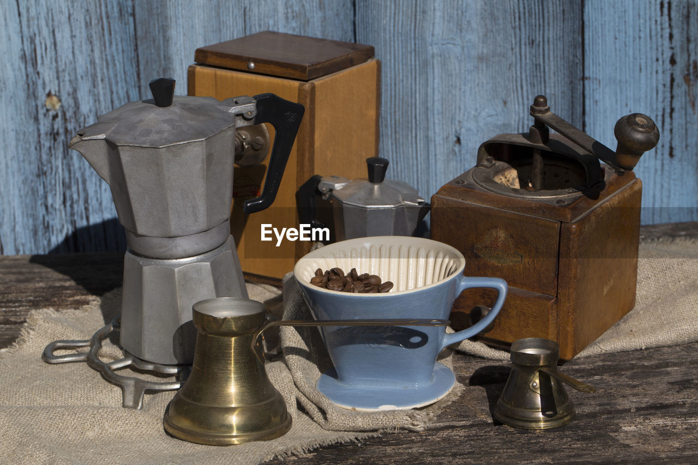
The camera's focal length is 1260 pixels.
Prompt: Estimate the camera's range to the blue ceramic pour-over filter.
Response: 90.5 centimeters

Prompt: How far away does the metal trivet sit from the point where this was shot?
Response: 96.3 centimeters

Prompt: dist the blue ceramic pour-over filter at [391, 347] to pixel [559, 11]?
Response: 44.2 centimeters

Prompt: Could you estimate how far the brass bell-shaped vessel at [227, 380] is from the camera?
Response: 87.6 centimeters

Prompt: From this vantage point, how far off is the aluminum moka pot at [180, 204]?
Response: 90.7 centimeters

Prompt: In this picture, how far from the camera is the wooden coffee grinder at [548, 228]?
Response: 93.9 centimeters

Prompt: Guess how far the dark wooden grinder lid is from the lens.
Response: 108.4 centimeters

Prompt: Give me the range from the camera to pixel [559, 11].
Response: 119.0 centimeters

